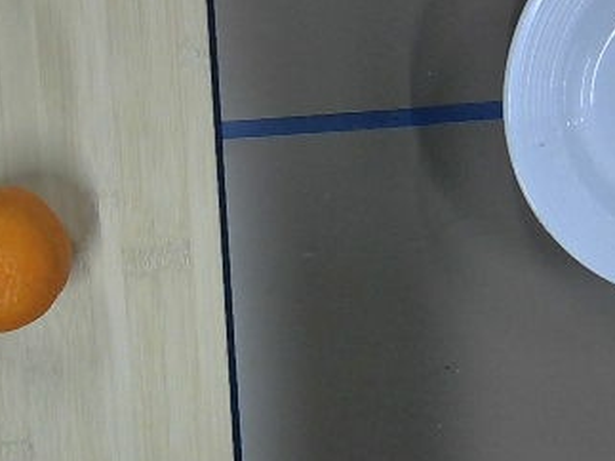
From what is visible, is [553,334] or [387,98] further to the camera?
[553,334]

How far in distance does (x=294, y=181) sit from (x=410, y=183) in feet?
0.213

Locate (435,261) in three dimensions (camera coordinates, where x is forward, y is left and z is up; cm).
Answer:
(50.6, -7.2, -1.8)

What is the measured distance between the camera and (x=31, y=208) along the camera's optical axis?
1.418 ft

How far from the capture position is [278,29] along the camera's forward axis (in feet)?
1.557

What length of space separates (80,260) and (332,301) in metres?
0.143

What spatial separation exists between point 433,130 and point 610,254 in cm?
11.5

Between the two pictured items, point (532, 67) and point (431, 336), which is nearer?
point (532, 67)

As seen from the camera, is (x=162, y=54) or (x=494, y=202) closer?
(x=162, y=54)

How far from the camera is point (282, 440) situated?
51.5 cm

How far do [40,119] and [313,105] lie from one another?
0.482 ft

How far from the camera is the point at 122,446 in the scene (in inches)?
19.36

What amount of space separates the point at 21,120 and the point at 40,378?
0.142m

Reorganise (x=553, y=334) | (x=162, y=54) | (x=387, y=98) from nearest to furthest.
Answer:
1. (x=162, y=54)
2. (x=387, y=98)
3. (x=553, y=334)

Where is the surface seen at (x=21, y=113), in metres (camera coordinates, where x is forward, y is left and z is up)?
(0.455, 0.151, 0.062)

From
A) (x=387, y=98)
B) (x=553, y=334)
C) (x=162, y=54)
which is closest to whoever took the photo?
(x=162, y=54)

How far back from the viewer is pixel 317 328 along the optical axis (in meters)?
0.506

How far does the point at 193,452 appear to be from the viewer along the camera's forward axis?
0.498 m

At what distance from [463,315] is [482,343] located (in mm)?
21

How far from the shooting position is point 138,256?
475 millimetres

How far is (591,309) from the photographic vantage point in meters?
0.520

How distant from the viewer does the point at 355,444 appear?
520mm

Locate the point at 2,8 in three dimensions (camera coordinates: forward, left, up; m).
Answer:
(0.444, 0.158, 0.115)
